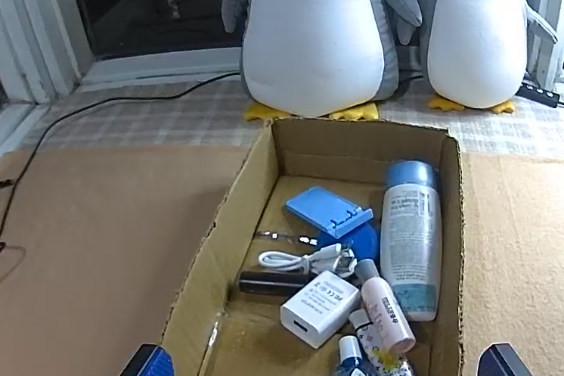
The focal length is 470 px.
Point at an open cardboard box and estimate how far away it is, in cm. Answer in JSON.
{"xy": [215, 252], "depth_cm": 32.7}
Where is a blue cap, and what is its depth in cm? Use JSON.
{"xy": [412, 173], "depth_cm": 38.0}
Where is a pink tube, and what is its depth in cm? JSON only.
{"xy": [390, 312], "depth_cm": 29.5}
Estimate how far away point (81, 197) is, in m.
0.451
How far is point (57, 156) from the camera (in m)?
0.508
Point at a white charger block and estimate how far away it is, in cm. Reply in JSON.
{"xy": [320, 309], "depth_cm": 30.9}
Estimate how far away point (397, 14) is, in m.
0.490
